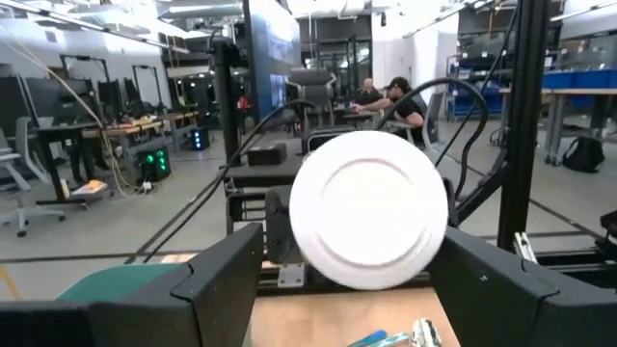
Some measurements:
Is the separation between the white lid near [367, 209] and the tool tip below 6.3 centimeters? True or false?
True
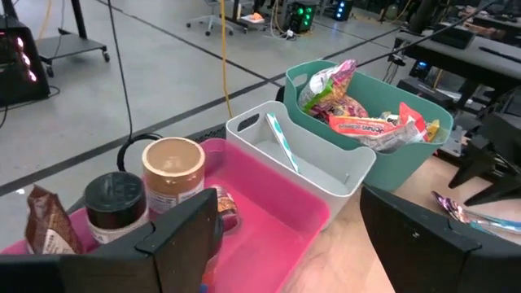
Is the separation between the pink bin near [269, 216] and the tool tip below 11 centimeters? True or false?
False
